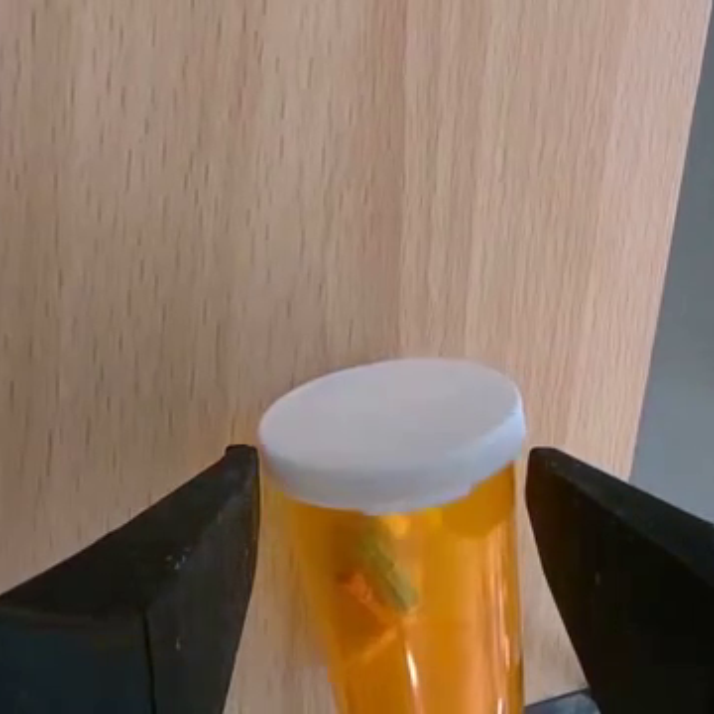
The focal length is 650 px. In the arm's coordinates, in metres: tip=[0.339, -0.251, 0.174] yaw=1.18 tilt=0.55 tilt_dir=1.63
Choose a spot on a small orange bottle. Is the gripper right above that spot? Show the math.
Small orange bottle: pixel (393, 437)
Spot straight below the gripper: (405, 468)
Offset right in the picture ≈ -0.002 m
Offset up in the picture ≈ 0.006 m
Picture right, in the arm's axes = (cos(yaw), sin(yaw)) = (cos(1.18), sin(1.18)) = (0.381, 0.925)
Picture up, in the arm's axes = (-sin(yaw), cos(yaw)) = (-0.925, 0.381)
Move = offset right × picture right + offset up × picture up = -0.002 × (0.381, 0.925) + 0.006 × (-0.925, 0.381) = (-0.006, 0.000) m
New position = tip + move = (0.339, -0.251) + (-0.006, 0.000) = (0.333, -0.251) m
Length of the move = √((-0.006)² + 0.000²) = 0.006 m
Lined up (within 0.02 m)? 0.006 < 0.02, so yes
